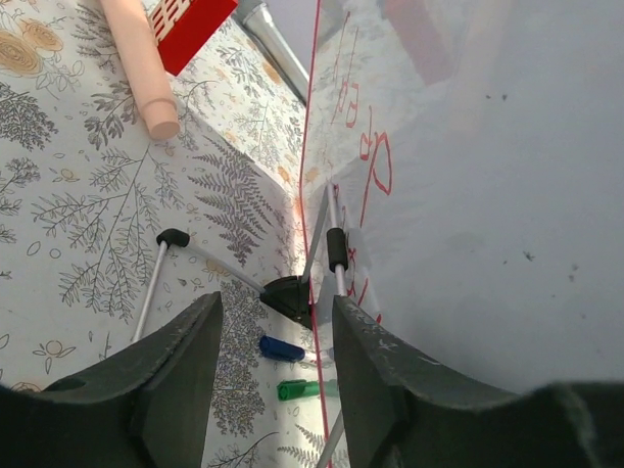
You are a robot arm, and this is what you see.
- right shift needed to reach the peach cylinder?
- no
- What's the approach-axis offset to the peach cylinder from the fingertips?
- around 26.2 centimetres
